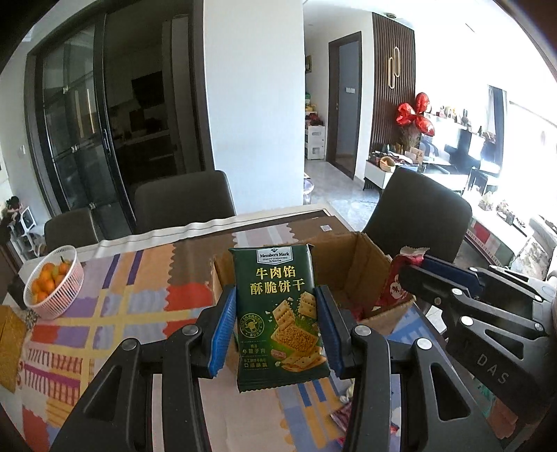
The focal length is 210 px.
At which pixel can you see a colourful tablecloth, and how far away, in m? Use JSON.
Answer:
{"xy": [121, 312], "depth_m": 0.363}

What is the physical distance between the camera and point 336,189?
8.446 ft

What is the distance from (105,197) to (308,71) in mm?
3915

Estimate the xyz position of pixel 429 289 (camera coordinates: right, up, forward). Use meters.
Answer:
(0.093, -0.032, 0.102)

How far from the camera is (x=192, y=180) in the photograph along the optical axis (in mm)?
700

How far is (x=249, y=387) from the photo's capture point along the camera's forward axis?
0.319 feet

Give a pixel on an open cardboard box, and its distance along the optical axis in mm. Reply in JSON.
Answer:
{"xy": [351, 264], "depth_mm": 361}

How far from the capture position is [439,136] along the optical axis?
2.37m

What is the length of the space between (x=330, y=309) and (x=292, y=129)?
1.37m

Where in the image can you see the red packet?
(394,282)

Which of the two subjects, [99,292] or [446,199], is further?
[446,199]

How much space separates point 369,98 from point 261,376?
271.3 cm

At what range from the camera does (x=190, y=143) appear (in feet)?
4.23

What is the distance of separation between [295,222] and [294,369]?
21.29 inches

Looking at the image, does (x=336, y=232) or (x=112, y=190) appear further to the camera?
(x=112, y=190)

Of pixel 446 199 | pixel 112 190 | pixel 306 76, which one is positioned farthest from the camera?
pixel 306 76

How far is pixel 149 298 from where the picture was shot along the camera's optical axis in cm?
40.2

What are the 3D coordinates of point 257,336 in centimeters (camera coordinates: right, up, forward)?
(-1.0, -5.4, 10.7)

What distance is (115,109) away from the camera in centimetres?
222.1

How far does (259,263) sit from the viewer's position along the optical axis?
0.398 feet

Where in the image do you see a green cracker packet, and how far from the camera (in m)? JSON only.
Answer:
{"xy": [279, 312], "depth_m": 0.112}
